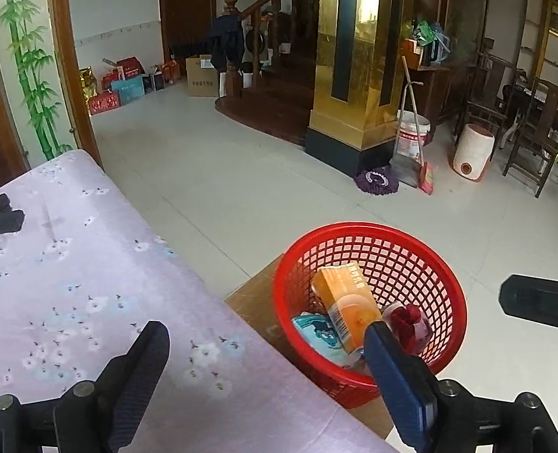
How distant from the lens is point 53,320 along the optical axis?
0.277 meters

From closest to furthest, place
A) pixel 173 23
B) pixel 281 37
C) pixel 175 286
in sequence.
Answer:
pixel 175 286 → pixel 281 37 → pixel 173 23

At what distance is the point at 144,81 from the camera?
3581 millimetres

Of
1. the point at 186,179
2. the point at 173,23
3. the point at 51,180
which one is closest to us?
the point at 51,180

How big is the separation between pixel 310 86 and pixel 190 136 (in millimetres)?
1137

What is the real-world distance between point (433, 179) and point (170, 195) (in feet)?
5.973

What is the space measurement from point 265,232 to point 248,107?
1698 millimetres

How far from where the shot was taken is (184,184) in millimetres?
1892

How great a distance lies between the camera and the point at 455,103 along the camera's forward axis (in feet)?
9.914

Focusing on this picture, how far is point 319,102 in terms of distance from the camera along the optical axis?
1.917 m

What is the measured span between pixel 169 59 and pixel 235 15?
2130mm

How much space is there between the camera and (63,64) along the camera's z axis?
0.636 m

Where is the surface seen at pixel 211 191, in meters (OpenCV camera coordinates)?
(-0.409, -0.216, 1.832)

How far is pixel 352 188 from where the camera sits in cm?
188.2

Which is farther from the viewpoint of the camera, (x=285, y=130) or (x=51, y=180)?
(x=285, y=130)

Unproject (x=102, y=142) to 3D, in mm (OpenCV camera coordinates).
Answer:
(-1677, -829, 2512)

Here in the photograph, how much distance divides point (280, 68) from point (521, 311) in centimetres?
321.7

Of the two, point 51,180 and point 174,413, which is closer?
point 174,413

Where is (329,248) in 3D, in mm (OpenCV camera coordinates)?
(61, 26, 371)

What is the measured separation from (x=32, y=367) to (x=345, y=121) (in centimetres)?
194.0

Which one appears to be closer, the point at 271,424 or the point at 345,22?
the point at 271,424

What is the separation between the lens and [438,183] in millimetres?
2003

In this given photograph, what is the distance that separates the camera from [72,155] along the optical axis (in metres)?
0.597
